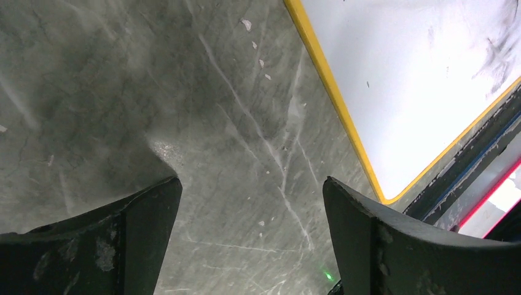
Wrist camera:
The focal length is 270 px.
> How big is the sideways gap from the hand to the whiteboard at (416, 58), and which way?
12.5 cm right, roughly.
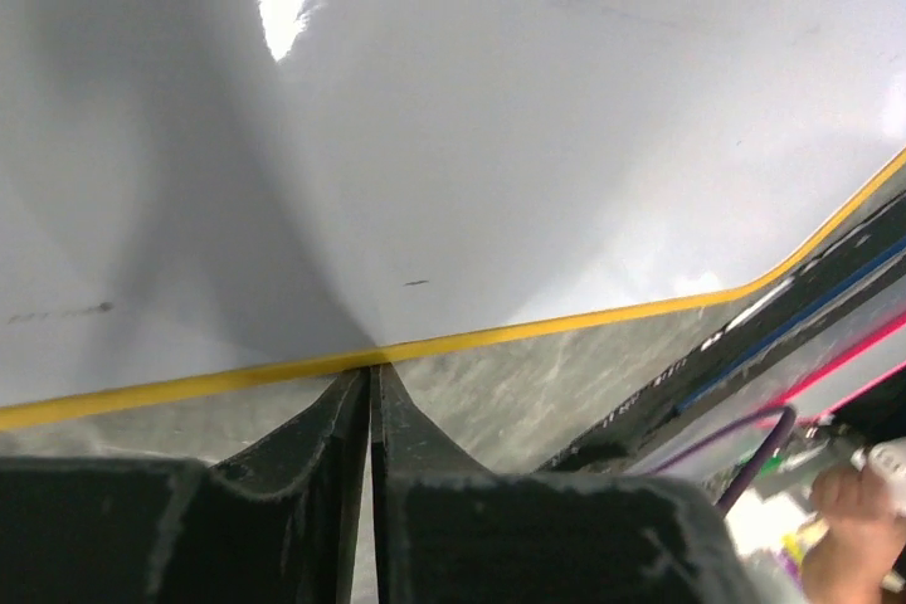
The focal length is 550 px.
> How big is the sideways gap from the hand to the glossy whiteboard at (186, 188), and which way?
2.7 cm left, roughly.
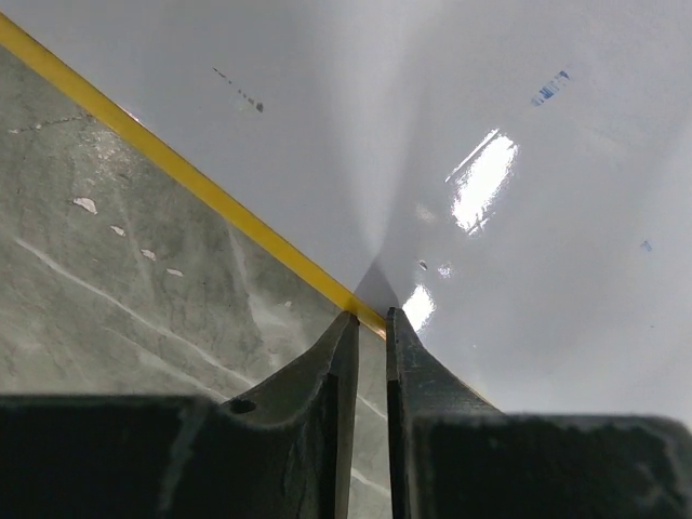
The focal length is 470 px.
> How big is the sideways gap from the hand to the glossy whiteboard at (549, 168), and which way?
5.2 cm right, roughly.
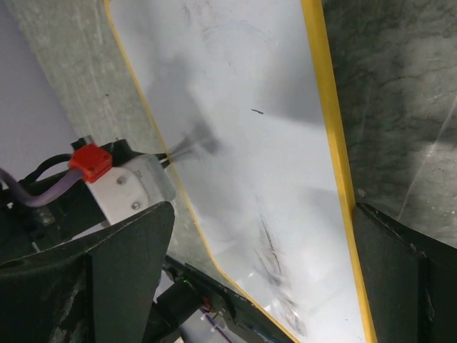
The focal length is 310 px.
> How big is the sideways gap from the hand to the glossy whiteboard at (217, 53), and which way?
3.5 cm left, roughly.
